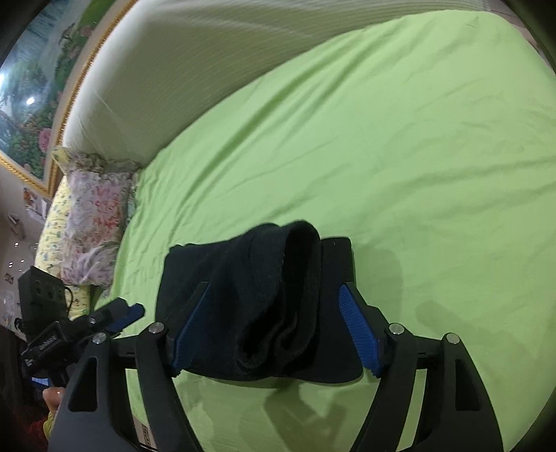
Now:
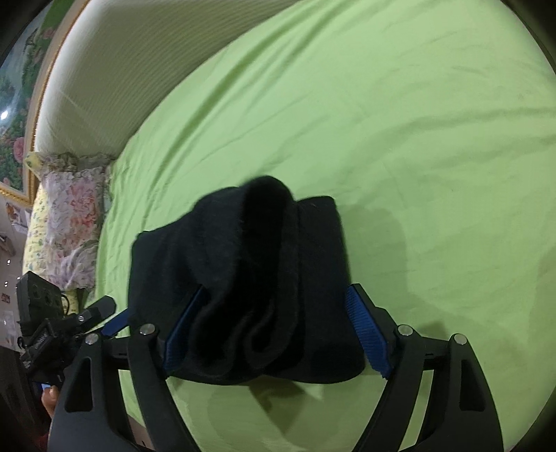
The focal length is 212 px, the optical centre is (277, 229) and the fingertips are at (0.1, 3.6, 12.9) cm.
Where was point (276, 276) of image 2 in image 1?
[304, 297]
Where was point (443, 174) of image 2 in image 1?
[439, 224]
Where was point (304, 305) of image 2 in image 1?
[322, 320]
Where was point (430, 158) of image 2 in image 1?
[430, 210]
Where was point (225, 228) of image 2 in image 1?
[270, 258]
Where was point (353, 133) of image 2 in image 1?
[370, 182]
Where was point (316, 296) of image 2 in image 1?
[331, 314]
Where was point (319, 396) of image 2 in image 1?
[326, 396]
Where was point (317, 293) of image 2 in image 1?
[332, 312]
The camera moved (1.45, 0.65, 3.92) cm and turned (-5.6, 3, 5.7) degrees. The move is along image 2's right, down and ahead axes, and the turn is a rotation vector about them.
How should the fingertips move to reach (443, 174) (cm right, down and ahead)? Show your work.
Match in image 1: (439, 224)
Lens distortion: noticeable, but triangulation still works here
Without the rotation = (439, 224) rotated by (5.6, -3, -5.7) degrees = (421, 189)
Disparity in x = 421 - 443 = -22 px
Pixels from centre = 421 - 277 = 144 px
Depth = (focal length * move right - pixels from centre * move ahead) / disparity = (212 * 1.45 - 144 * 3.92) / (-22) = (307.4 - 564.48) / (-22) = -257.08 / (-22) = 11.7 cm
Right of the camera ≈ 12.3 cm
Down from the camera ≈ -4.1 cm
From the fingertips = (right, down, depth) - fingertips = (12.3, -4.1, 11.7) - (0.1, 3.6, 12.9) = (12.2, -7.7, -1.2) cm
If I closed now, would that point be between the fingertips? no
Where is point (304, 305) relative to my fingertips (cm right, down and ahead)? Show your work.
Match in image 1: (322, 320)
Lens distortion: too large to triangulate
Estimated depth ≈ 11.6 cm
Right of the camera ≈ 1.6 cm
Down from the camera ≈ 4.4 cm
From the fingertips = (right, down, depth) - fingertips = (1.6, 4.4, 11.6) - (0.1, 3.6, 12.9) = (1.5, 0.8, -1.3) cm
If I closed now, would that point be between the fingertips? yes
